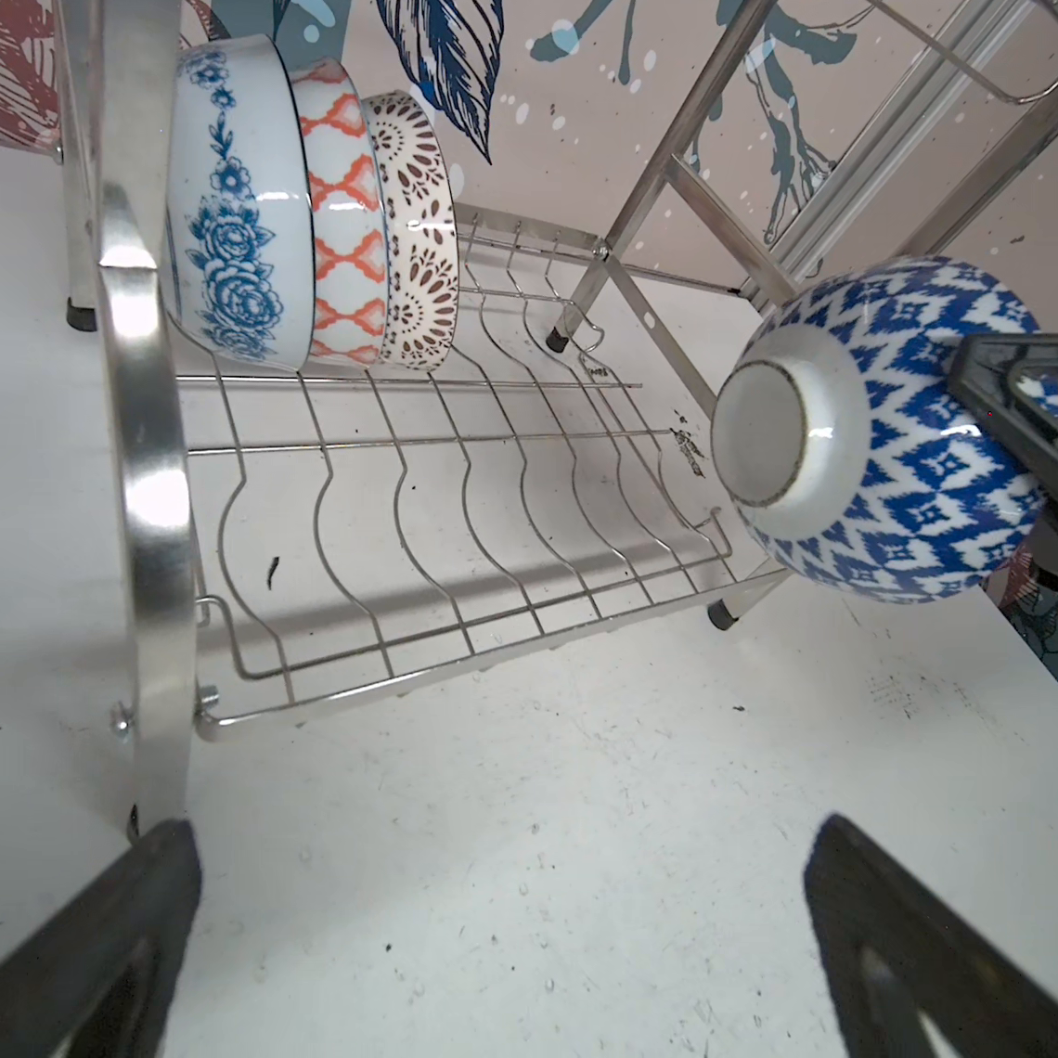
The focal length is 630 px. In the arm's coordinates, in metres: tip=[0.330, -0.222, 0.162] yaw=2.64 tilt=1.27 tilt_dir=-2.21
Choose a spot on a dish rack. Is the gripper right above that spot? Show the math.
Dish rack: at (138, 397)
Going straight down, the gripper lands at: (282, 1003)
Gap right in the image ≈ -0.073 m
Gap up in the image ≈ 0.066 m
Image right, in the arm's axes = (cos(yaw), sin(yaw)) = (cos(2.64), sin(2.64)) = (-0.877, 0.481)
Image up, in the arm's axes = (-sin(yaw), cos(yaw)) = (-0.481, -0.877)
Move = gap right × image right + gap up × image up = -0.073 × (-0.877, 0.481) + 0.066 × (-0.481, -0.877) = (0.032, -0.093) m
Target = tip + move = (0.330, -0.222) + (0.032, -0.093) = (0.362, -0.315) m
Distance to move = √(0.032² + (-0.093)²) = 0.098 m
Lined up (within 0.02 m)? 0.098 ≥ 0.02, so no
